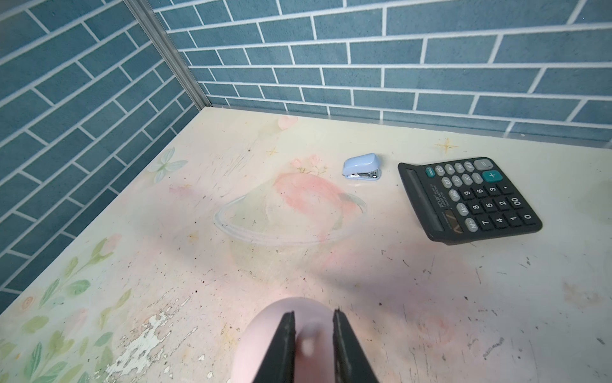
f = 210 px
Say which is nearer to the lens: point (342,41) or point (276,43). point (342,41)
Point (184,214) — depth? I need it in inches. 16.8
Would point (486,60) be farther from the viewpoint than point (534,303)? Yes.
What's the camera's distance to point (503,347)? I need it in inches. 8.5
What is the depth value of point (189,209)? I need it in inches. 16.9
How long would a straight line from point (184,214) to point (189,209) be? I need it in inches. 0.5
